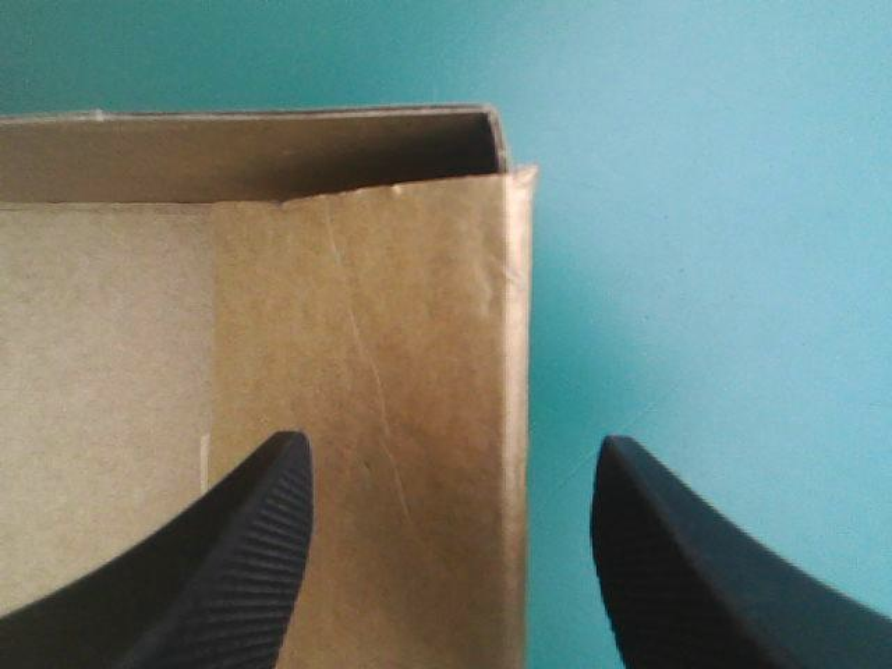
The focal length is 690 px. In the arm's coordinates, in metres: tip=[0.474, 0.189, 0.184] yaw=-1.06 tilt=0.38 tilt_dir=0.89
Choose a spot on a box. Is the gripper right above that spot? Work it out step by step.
Box: at (225, 279)
Going straight down, the gripper lands at: (492, 402)
Error right in the picture ≈ -0.083 m
Error up in the picture ≈ 0.038 m
Picture right, in the arm's axes = (cos(yaw), sin(yaw)) = (cos(-1.06), sin(-1.06)) = (0.489, -0.872)
Picture up, in the arm's axes = (-sin(yaw), cos(yaw)) = (0.872, 0.489)
Move = error right · picture right + error up · picture up = -0.083 · (0.489, -0.872) + 0.038 · (0.872, 0.489) = (-0.007, 0.091) m
Goal = tip + move = (0.474, 0.189) + (-0.007, 0.091) = (0.467, 0.280) m
Length of the move = √((-0.007)² + 0.091²) = 0.091 m
Lined up (within 0.02 m)? 0.091 ≥ 0.02, so no
